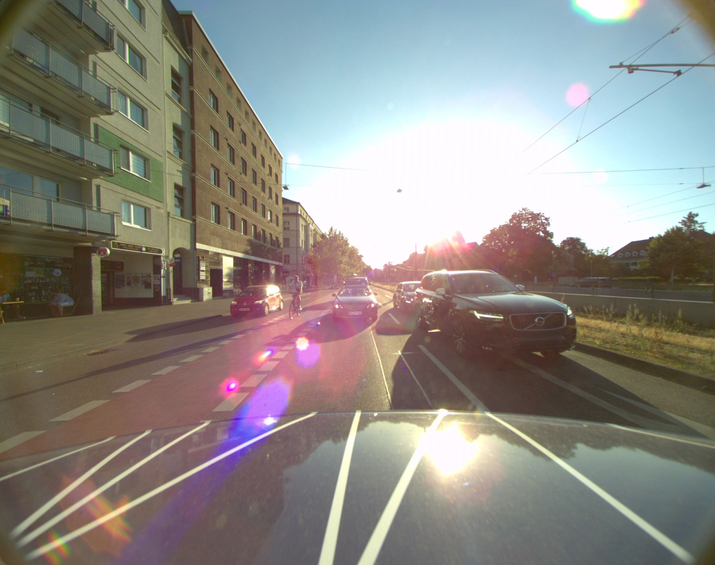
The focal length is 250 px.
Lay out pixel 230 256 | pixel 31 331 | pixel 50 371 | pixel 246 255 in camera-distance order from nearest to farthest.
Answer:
pixel 50 371, pixel 31 331, pixel 230 256, pixel 246 255

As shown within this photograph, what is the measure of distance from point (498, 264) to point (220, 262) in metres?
79.7

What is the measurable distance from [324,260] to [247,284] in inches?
926

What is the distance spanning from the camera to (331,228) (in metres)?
51.0

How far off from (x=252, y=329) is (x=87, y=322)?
7.11 meters

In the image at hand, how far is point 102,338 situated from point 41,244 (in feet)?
19.6

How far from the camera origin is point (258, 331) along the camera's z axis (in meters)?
8.72

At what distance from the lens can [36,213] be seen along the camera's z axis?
8.82m

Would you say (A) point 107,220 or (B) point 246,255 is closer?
(A) point 107,220

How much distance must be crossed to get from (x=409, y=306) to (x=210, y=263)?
17.1m

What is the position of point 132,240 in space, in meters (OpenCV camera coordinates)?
(-11.97, -2.34, 13.26)

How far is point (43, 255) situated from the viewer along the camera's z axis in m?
11.6

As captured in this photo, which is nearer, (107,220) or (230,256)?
(107,220)

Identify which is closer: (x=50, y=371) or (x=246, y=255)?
(x=50, y=371)

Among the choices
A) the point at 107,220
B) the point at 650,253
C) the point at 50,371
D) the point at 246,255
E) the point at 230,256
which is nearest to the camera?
the point at 50,371

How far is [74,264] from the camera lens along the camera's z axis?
1290 centimetres

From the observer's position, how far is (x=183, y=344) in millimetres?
7279

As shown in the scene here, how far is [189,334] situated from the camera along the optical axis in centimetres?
876

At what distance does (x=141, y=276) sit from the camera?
50.7 ft

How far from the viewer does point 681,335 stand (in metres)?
6.32

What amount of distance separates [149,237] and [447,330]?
55.5 ft

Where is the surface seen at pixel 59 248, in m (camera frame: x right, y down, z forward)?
(-13.33, -1.61, 11.20)

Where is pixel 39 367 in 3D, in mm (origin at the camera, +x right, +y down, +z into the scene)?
(-6756, 1725, 5308)
